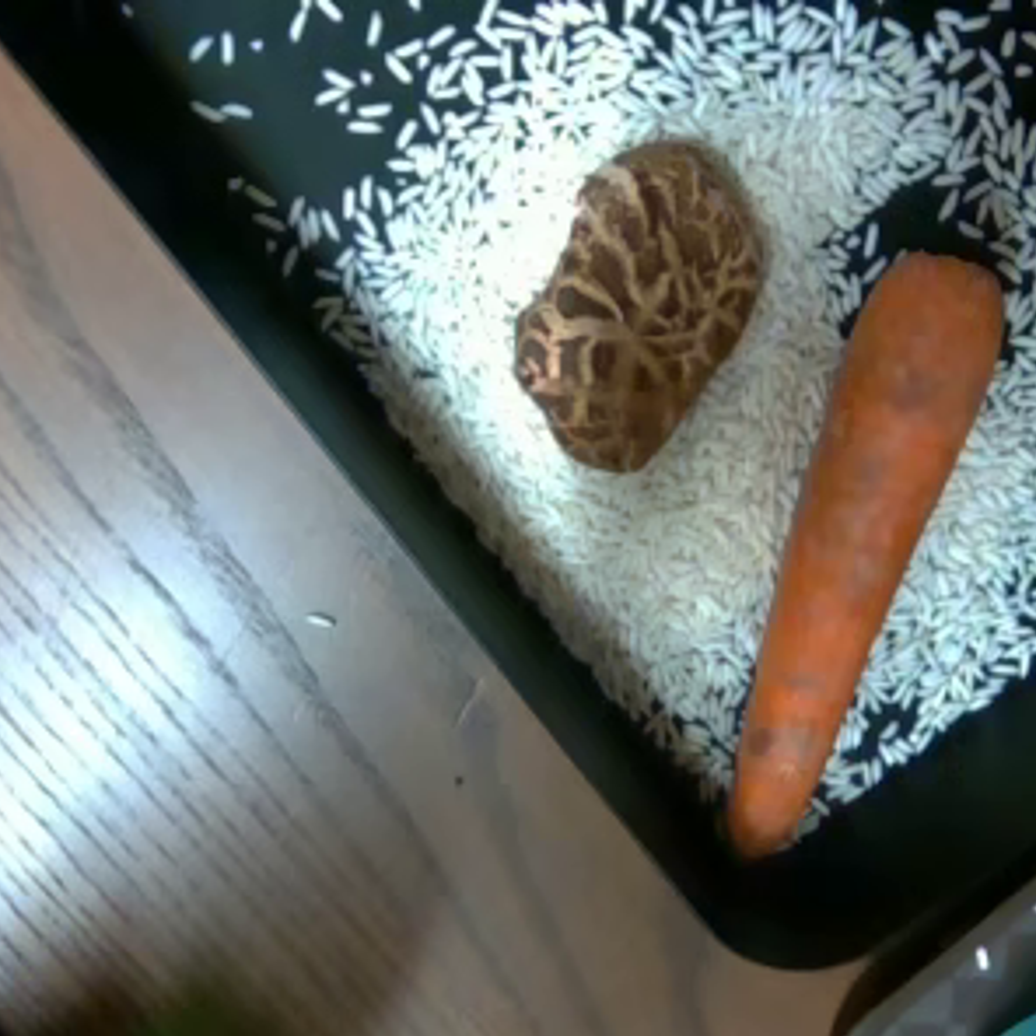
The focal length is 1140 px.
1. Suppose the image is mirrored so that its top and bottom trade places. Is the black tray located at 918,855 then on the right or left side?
right
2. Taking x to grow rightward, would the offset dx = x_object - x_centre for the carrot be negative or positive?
positive
